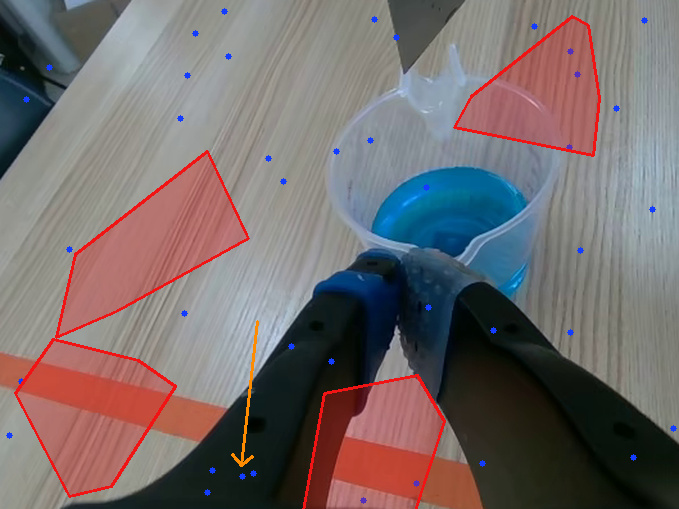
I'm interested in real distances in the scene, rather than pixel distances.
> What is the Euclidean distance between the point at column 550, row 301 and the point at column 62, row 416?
About 27.7 centimeters, straight-line.
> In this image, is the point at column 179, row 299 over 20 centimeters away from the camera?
Yes.
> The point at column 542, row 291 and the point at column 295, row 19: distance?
Roughly 32.9 centimeters.
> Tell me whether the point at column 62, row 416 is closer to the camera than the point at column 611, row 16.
Yes.
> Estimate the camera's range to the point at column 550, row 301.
It's about 24.7 centimeters away.
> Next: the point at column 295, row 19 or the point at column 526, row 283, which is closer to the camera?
The closer one is the point at column 526, row 283.
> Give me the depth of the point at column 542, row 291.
25.0 centimeters from the camera.
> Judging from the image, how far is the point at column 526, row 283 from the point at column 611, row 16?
Somewhere around 21.9 centimeters.
